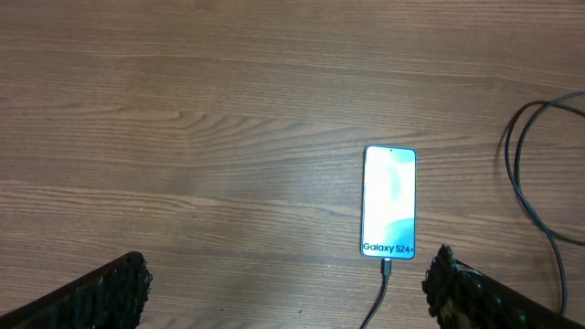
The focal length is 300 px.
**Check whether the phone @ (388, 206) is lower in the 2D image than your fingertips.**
No.

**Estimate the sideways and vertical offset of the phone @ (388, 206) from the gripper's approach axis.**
Move 13.6 cm to the right and 16.7 cm down.

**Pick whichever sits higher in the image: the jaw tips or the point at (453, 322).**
In the image, the jaw tips appear higher than the point at (453, 322).

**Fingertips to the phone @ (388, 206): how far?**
Estimated at 35.5 cm.

